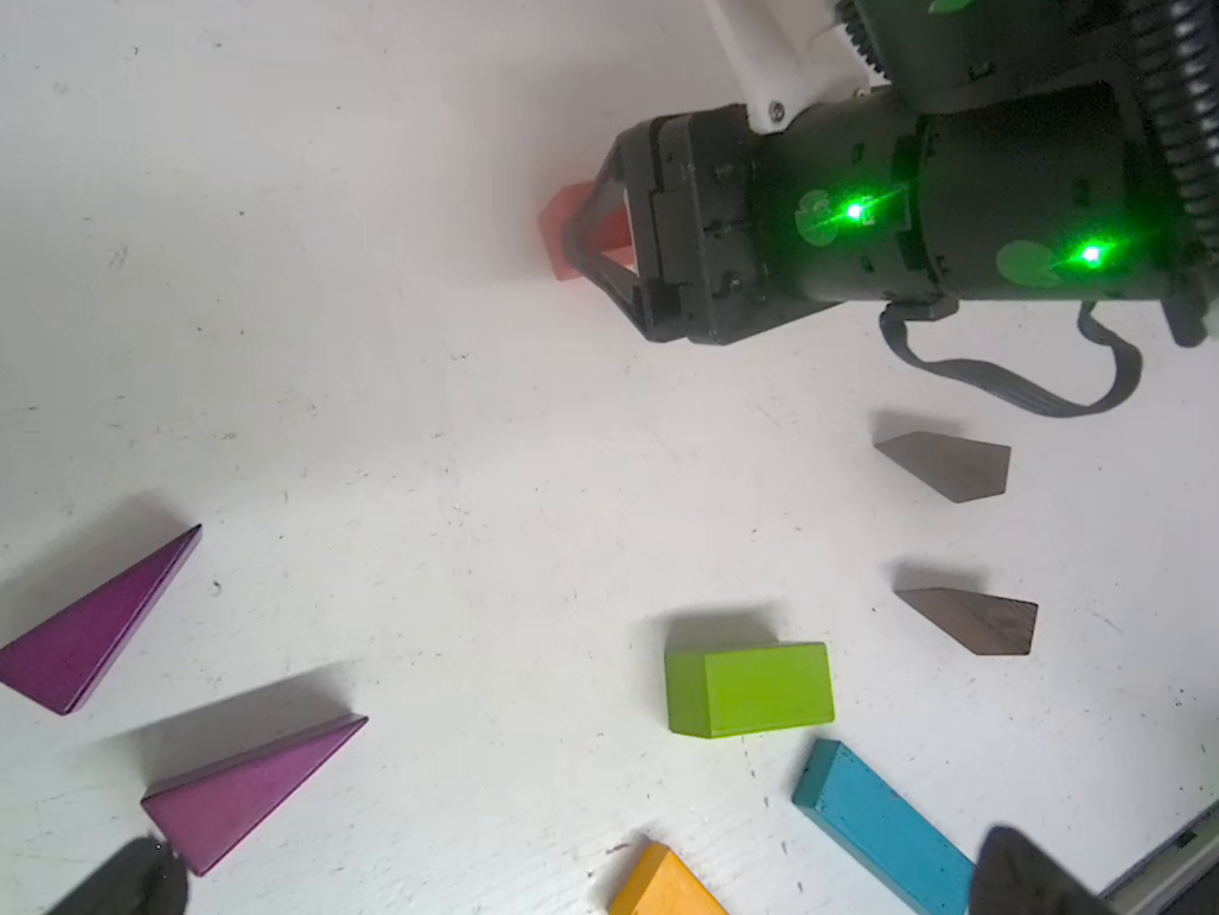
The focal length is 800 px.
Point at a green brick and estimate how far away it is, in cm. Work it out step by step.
Pixel: (738, 691)
Endpoints: (666, 696), (830, 686)
Size in the image = sqrt((830 - 666)^2 + (696 - 686)^2) = 164 px
Physical size ≈ 6.7 cm
Depth = focal length * physical size / size in the image = 800 * 6.7 / 164 = 32.7 cm
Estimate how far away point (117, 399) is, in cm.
26.5
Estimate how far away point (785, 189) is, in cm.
23.3
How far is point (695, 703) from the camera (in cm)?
31.0
